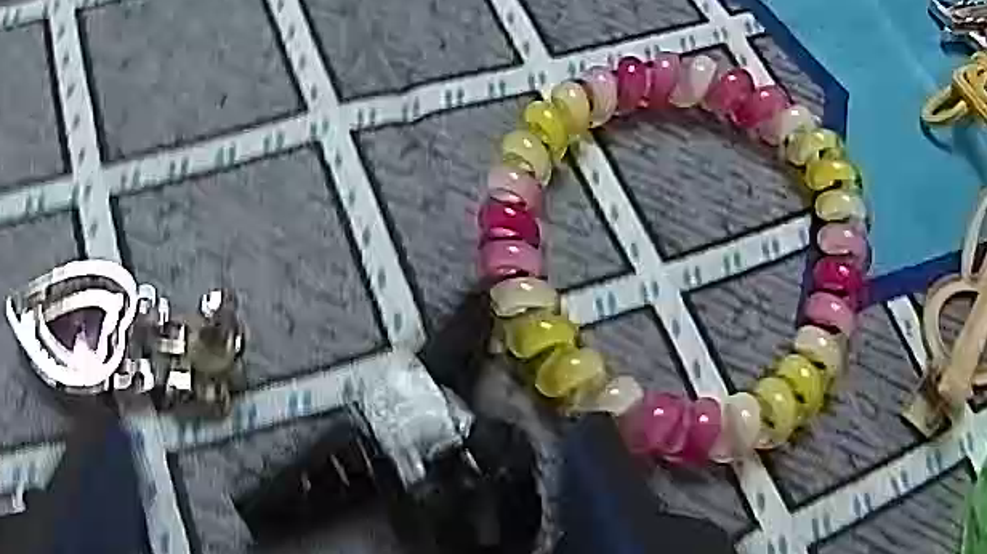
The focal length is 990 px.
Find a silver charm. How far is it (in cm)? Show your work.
Position in the image: (92, 330)
Edges: (6, 316), (243, 349)
Size in pixels = √((243 − 6)² + (349 − 316)²) = 239 px
Actual size ≈ 3.4 cm
Distance = focal length × actual size ÷ size in pixels = 990 × 3.4 ÷ 239 = 14.1 cm
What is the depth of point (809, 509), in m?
0.123
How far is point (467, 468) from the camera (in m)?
0.117
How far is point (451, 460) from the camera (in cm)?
11.7
